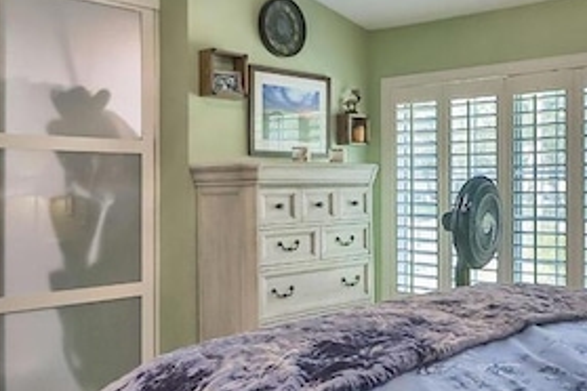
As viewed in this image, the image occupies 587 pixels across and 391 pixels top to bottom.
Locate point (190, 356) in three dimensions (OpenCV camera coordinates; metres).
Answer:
(-0.22, 0.35, 1.62)

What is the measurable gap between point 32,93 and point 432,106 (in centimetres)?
221

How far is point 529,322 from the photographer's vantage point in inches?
75.5

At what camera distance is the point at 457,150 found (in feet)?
14.0

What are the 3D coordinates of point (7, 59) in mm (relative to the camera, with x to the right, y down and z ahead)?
(-1208, -570, 3347)

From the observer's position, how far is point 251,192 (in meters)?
3.52

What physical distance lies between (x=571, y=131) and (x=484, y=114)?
1.73 feet

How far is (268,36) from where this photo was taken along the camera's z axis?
4.09 meters

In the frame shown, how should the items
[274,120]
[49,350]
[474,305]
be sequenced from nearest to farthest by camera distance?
[474,305]
[49,350]
[274,120]

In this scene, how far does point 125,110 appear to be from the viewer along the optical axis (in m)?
3.75

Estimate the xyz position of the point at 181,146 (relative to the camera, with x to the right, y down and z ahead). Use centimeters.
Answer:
(-54, -23, 374)

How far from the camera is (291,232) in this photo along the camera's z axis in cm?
370

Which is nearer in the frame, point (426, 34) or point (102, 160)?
point (102, 160)

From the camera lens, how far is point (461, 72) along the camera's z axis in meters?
4.30

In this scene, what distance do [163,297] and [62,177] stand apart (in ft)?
2.60

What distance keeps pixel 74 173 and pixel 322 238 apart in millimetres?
1241

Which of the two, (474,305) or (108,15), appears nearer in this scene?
(474,305)

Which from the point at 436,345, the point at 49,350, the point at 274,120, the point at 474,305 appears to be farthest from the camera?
the point at 274,120

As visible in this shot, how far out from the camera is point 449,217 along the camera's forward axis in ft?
11.2

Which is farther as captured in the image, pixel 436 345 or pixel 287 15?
pixel 287 15

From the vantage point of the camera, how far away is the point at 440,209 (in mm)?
4347

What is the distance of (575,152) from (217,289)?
1942 mm

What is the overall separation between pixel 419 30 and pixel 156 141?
5.78 feet
